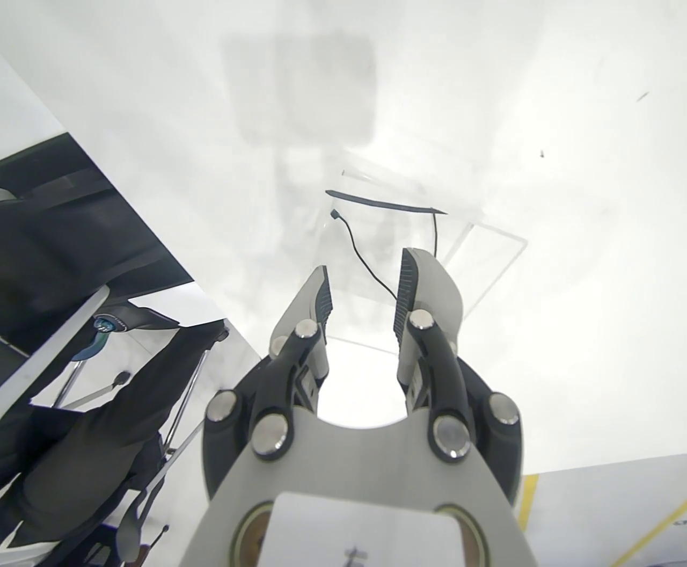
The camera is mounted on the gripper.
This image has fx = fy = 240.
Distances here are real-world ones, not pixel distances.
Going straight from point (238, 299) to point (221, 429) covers 13.5cm.
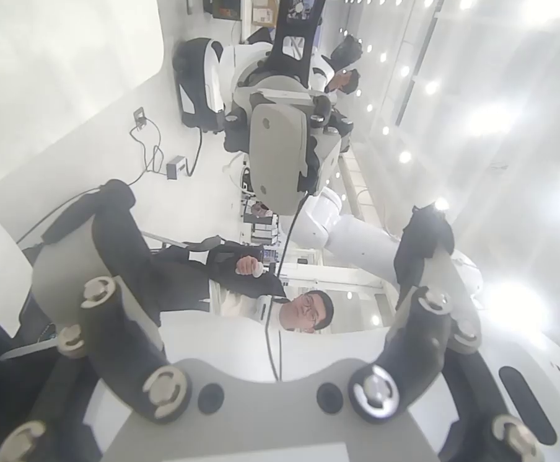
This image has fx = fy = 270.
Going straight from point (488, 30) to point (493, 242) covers 316.3cm.
